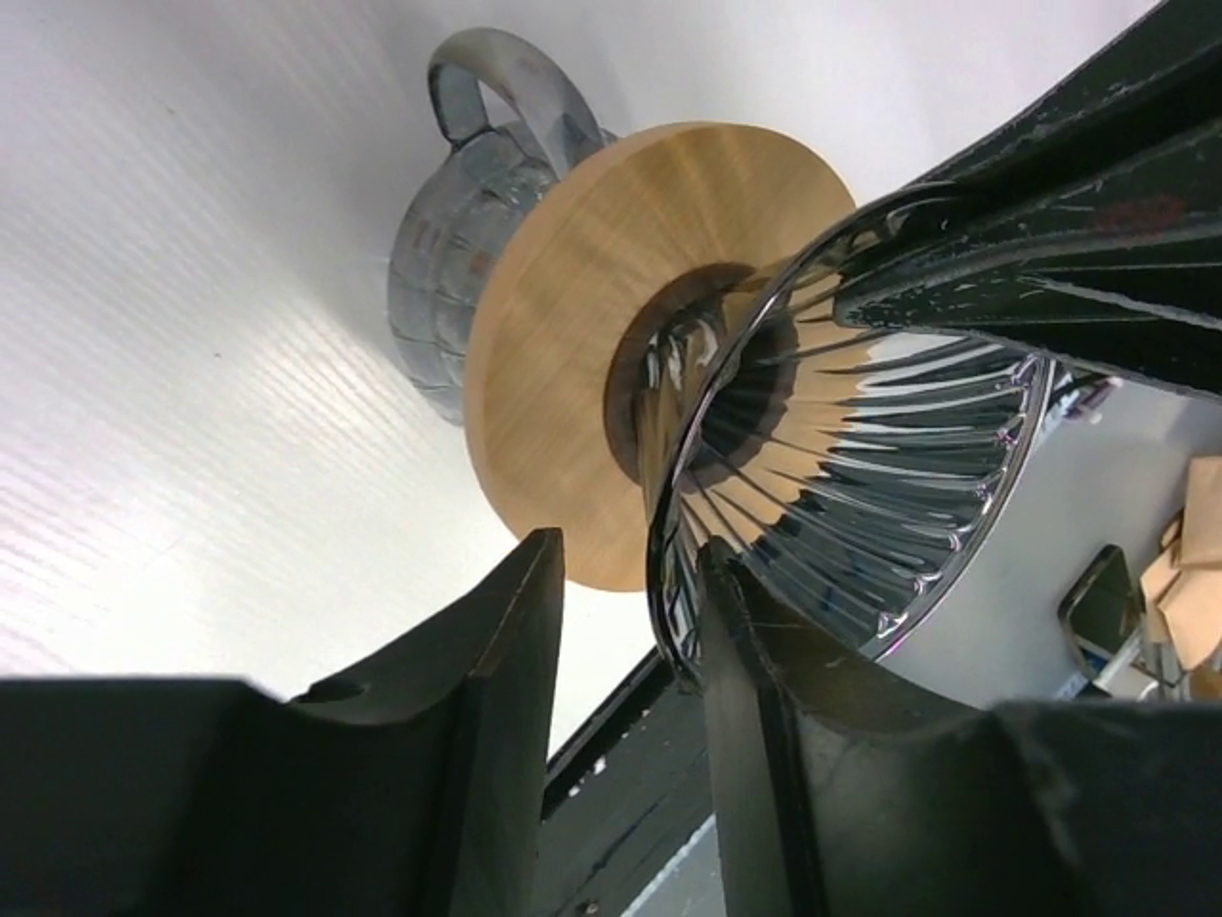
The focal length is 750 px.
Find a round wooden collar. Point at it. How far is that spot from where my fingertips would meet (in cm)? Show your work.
Where the fingertips would meet: pixel (625, 556), depth ≈ 14.9 cm
Round wooden collar: pixel (680, 201), depth ≈ 16.0 cm
Forward = object depth - fingertip depth = 16.0 - 14.9 = 1.1 cm
Right of the fingertips ≈ 1.2 cm
Down from the fingertips ≈ -7.5 cm
Total distance = sqrt(forward^2 + right^2 + down^2) = sqrt(1.1^2 + 1.2^2 + (-7.5)^2) = 7.7 cm
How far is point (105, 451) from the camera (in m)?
0.214
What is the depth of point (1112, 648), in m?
0.691
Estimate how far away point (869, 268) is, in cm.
14.2
